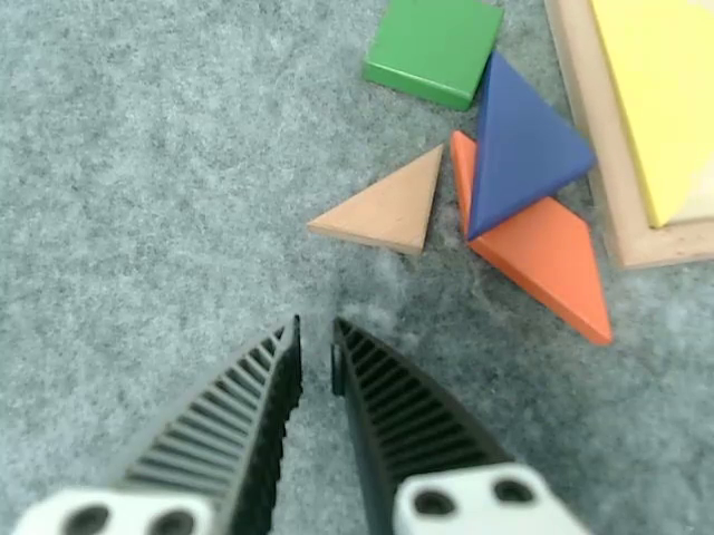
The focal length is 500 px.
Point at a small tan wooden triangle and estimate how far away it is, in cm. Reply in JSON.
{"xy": [391, 211], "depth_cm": 14.6}
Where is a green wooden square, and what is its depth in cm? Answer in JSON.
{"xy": [435, 46], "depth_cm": 15.7}
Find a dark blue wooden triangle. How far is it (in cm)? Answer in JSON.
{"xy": [519, 146], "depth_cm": 14.6}
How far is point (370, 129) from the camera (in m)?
0.17
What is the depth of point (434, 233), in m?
0.16
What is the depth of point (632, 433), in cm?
14.0
